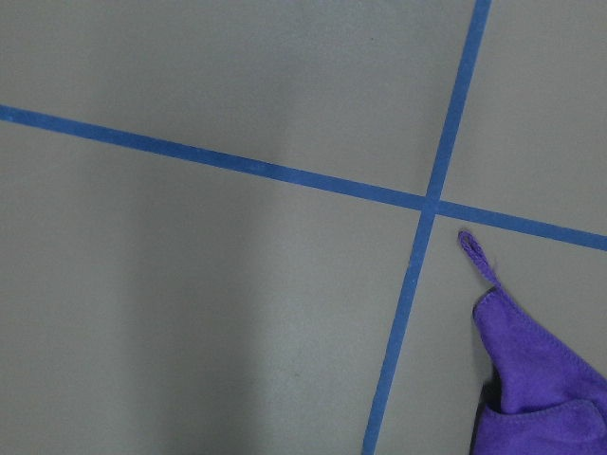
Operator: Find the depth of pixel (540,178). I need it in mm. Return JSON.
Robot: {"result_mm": 298}
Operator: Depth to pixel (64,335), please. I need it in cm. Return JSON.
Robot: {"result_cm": 31.2}
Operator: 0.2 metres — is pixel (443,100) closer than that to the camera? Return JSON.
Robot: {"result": false}
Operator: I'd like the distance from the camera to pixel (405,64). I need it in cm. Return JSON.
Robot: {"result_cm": 28.9}
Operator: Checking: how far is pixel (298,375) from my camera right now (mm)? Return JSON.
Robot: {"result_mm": 317}
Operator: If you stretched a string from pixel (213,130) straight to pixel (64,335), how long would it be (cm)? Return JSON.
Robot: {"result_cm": 18.1}
